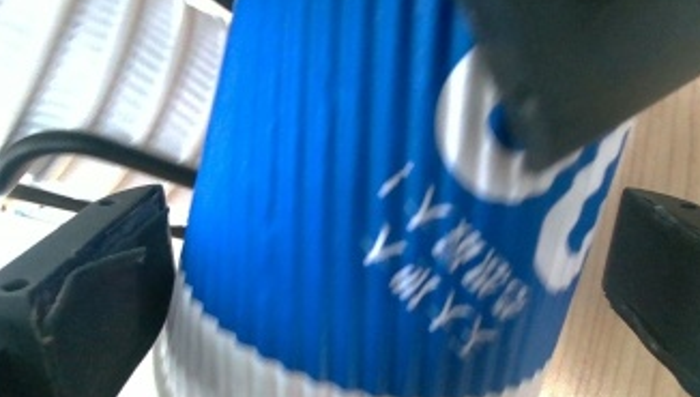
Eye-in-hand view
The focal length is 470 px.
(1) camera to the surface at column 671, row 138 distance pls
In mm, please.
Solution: 128 millimetres.
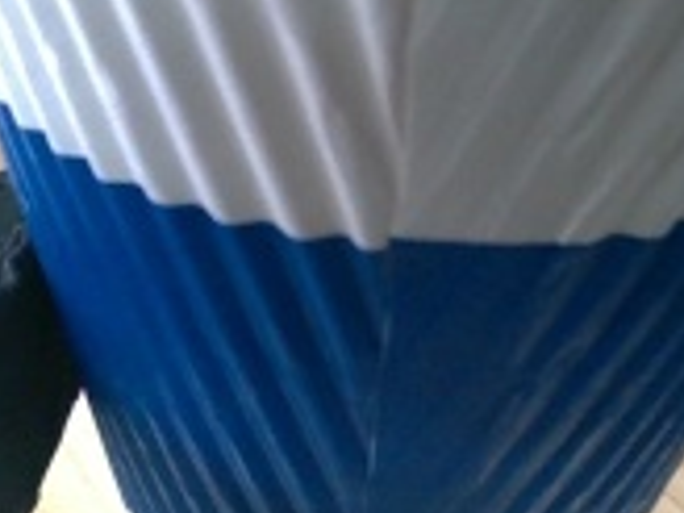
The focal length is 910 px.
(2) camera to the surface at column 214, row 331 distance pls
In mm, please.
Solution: 59 millimetres.
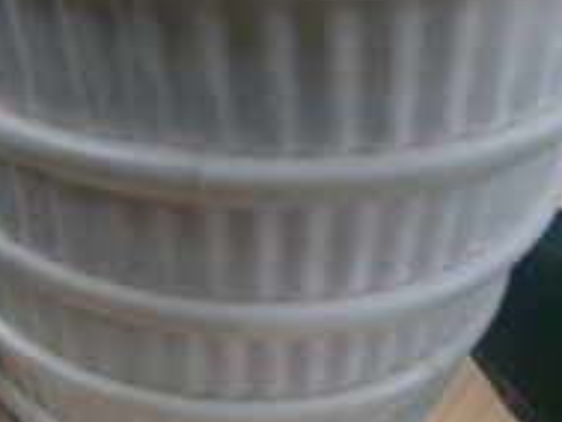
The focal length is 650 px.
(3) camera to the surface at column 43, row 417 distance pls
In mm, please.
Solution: 63 millimetres.
